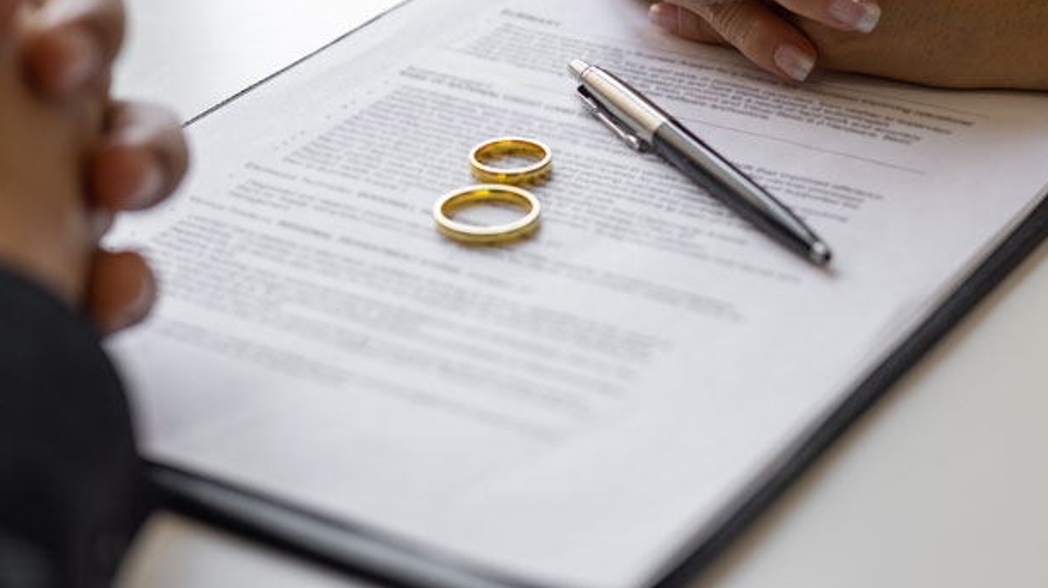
estimated width of the ballpoint pen seen at (691, 158) (cm) = 1.0
the pen barrel width (cm) = 1.0
the pen clip grip opening (cm) = 0.4
